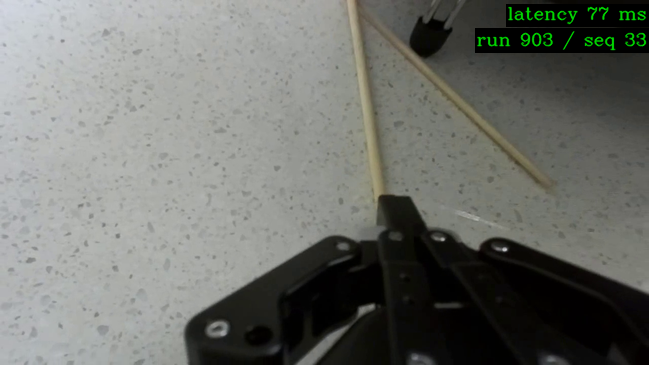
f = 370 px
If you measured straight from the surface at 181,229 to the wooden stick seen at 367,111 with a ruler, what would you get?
11.3 cm.
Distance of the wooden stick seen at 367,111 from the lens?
20.5 cm.
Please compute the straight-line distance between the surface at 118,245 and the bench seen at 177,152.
5.1 cm.
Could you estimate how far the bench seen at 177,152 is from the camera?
18.6 cm.
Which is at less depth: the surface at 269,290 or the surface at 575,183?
The surface at 269,290.
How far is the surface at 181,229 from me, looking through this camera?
17.3 cm.
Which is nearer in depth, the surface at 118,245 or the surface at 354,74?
The surface at 118,245.
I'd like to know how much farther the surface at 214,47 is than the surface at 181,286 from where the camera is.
4.4 cm.
